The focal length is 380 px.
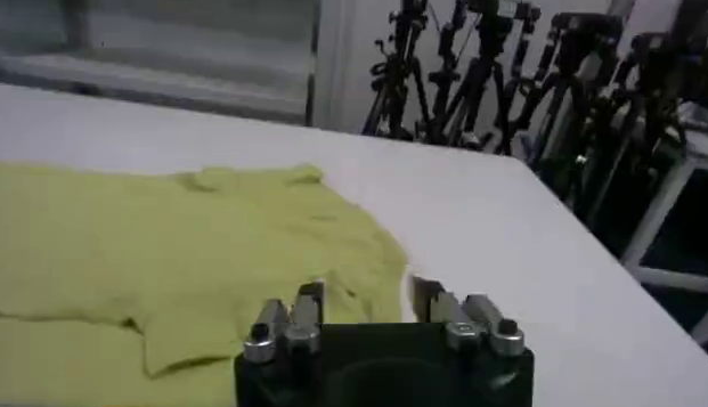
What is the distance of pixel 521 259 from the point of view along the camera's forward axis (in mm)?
400

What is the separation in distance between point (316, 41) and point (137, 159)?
0.584m

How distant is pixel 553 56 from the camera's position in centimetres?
130.4

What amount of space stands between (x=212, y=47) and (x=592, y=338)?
1479 mm

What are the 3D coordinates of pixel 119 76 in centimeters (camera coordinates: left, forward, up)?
(67.3, 109.6, 36.2)

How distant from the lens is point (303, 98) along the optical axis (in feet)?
3.652

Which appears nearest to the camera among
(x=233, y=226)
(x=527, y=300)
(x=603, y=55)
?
(x=527, y=300)

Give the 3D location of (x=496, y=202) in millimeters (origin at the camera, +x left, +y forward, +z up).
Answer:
(-199, 523, 1)

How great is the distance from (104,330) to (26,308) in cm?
5.8

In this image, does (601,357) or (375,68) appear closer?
(601,357)

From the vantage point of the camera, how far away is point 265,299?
296 millimetres

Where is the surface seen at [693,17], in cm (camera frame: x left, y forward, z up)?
(-126.0, 137.6, 68.8)

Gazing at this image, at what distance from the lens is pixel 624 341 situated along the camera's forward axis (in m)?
0.307

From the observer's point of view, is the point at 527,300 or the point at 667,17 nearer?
the point at 527,300

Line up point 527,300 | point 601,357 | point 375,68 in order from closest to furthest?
1. point 601,357
2. point 527,300
3. point 375,68

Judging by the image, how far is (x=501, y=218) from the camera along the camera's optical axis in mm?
481

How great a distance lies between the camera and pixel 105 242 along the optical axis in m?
0.337

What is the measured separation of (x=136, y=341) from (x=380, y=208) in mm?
289

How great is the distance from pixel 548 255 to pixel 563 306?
87 mm

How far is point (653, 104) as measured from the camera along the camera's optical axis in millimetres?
1134

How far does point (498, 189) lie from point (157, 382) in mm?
497

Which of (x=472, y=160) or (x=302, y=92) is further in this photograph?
(x=302, y=92)

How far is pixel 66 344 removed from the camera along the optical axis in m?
0.241
